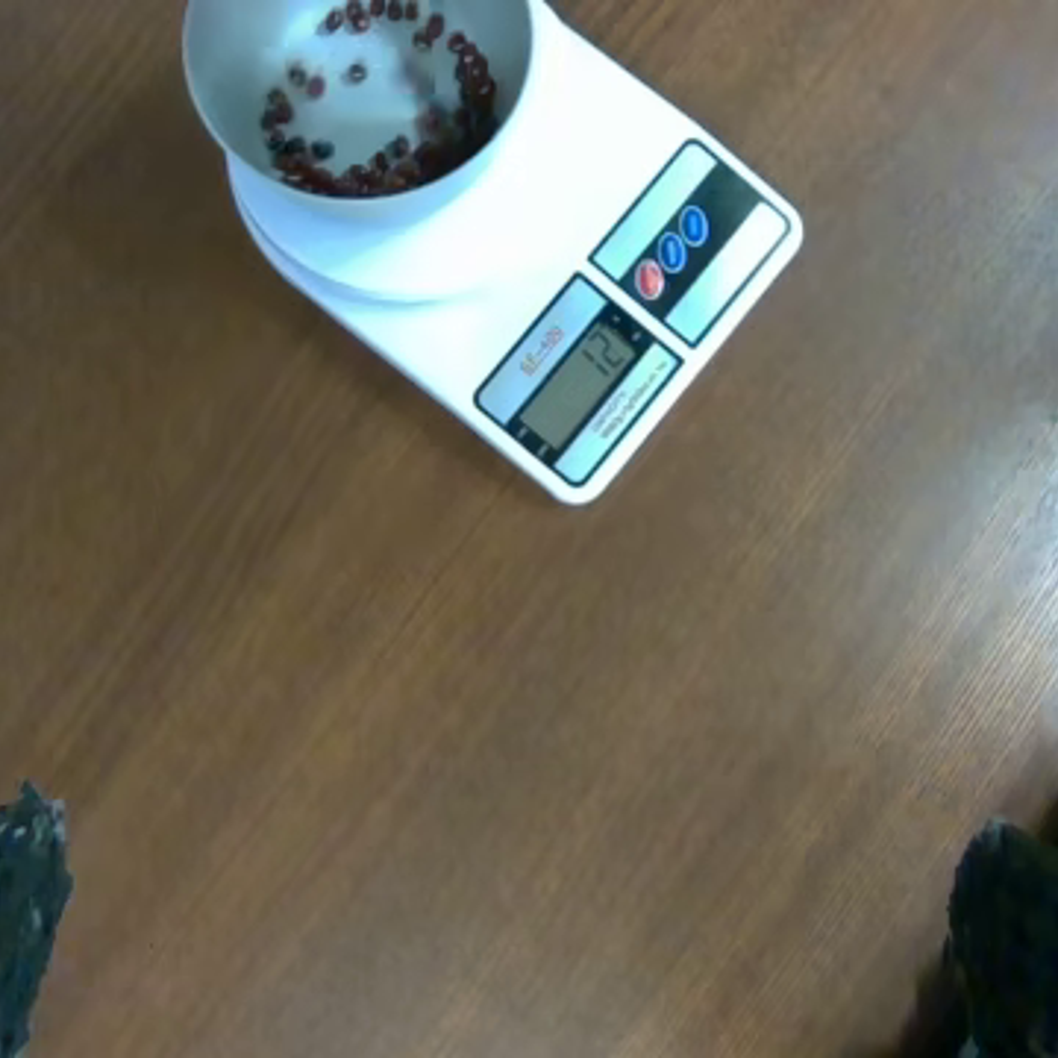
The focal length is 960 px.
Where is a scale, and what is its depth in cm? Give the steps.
Position in the image: (553, 298)
Edges: (388, 362), (623, 72)
Size in pixels = √((623 - 388)² + (362 - 72)²) = 373 px
Actual size ≈ 15.3 cm
Distance = focal length · actual size / size in pixels = 960 · 15.3 / 373 = 39.4 cm
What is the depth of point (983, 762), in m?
0.377
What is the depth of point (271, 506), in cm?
39.0
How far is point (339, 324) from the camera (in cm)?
39.9
